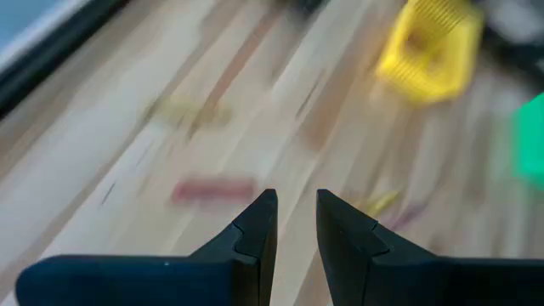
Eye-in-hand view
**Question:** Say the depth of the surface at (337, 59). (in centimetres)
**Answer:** 38.9 cm

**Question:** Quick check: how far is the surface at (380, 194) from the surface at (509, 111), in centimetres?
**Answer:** 35.0 cm

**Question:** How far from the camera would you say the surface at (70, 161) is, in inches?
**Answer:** 9.8 in

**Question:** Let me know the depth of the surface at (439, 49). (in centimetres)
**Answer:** 45.4 cm

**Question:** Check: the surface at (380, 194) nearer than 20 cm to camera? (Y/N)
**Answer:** N

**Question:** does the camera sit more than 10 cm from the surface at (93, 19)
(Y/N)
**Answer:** Y

